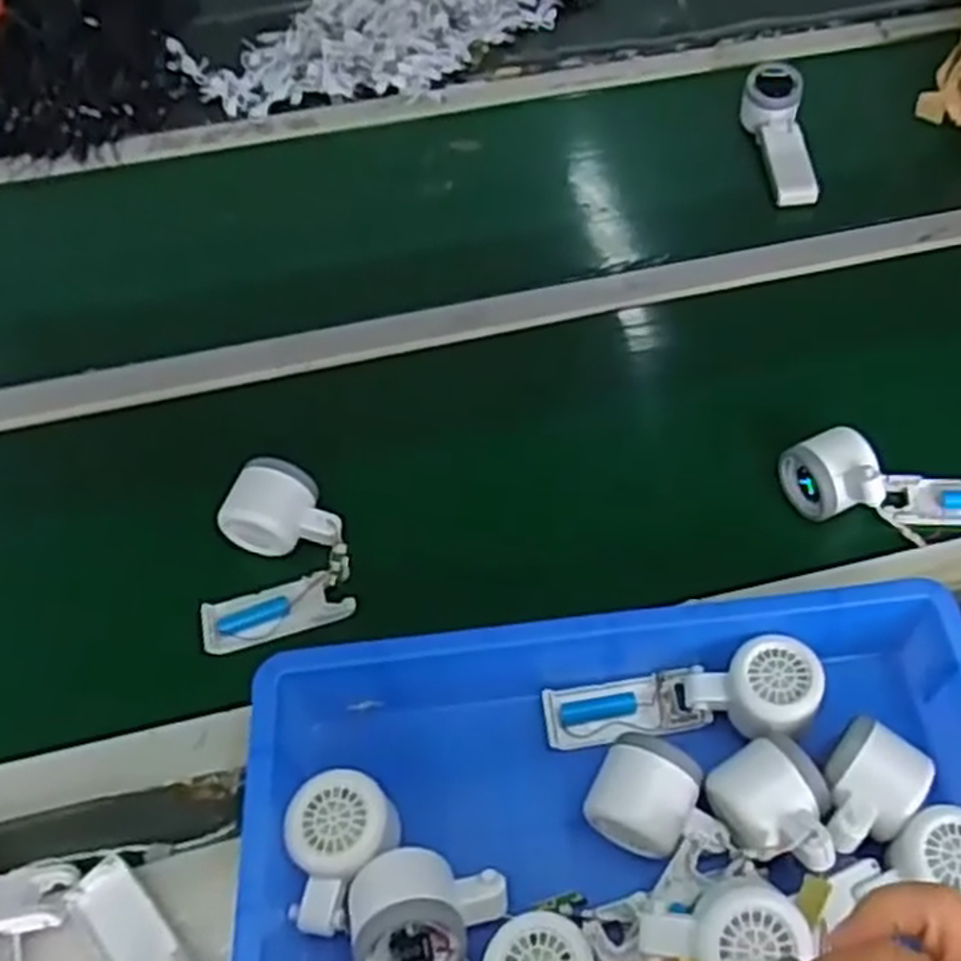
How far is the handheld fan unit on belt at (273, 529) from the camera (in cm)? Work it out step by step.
Endpoints: (262, 456), (262, 644)
Physical size ≈ 13.8 cm
Apparent size = 644 − 456 = 188 px
Focal length ≈ 940 px
Depth = focal length × physical size ÷ apparent size = 940 × 13.8 ÷ 188 = 69.0 cm
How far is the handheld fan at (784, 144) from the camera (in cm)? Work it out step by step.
Endpoints: (765, 62), (787, 208)
Physical size ≈ 15.0 cm
Apparent size = √((787 − 765)² + (208 − 62)²) = 148 px
Depth = focal length × physical size ÷ apparent size = 940 × 15.0 ÷ 148 = 95.3 cm
